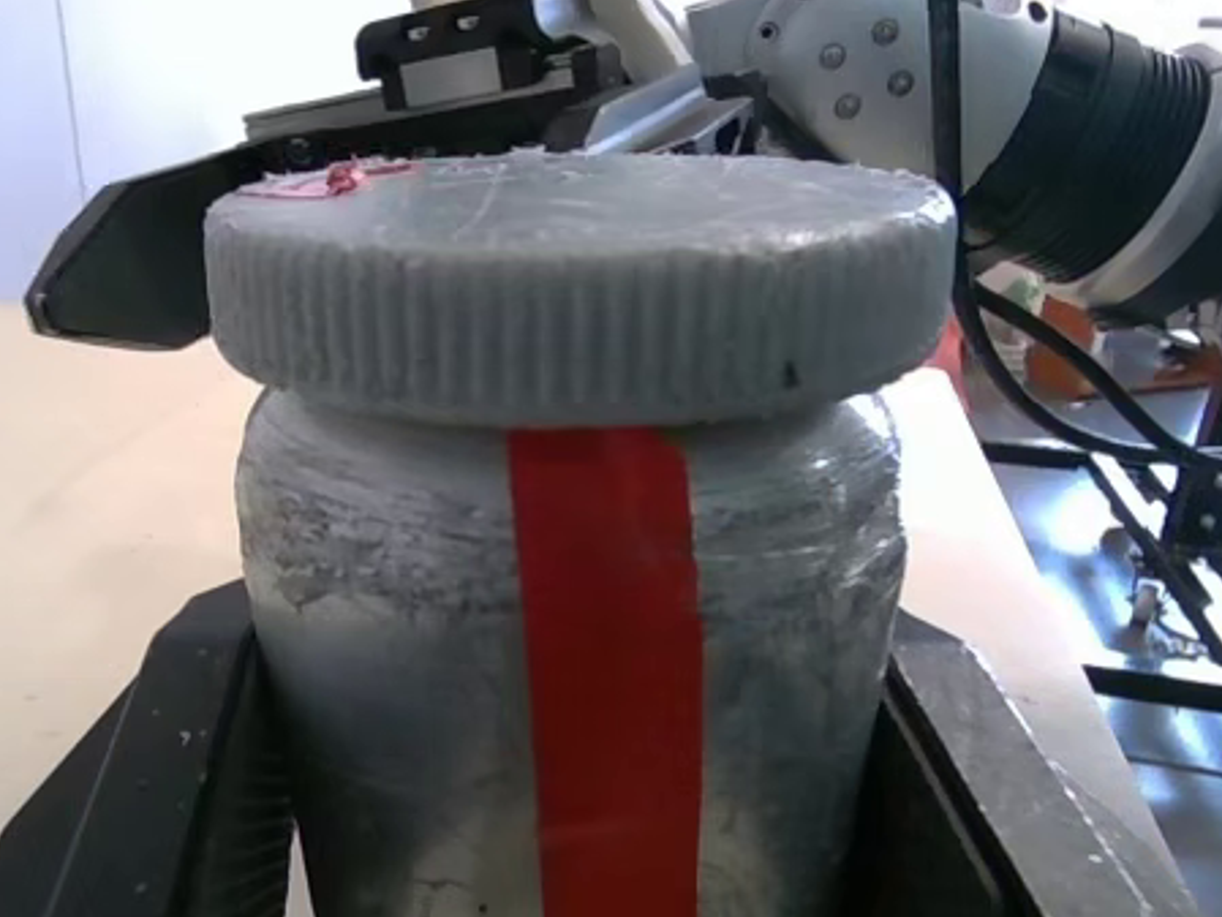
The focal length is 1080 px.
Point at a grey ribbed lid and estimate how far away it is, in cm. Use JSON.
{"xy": [578, 278], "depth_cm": 5.6}
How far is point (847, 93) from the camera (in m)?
0.229
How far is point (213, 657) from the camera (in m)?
0.076
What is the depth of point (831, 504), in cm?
6.3
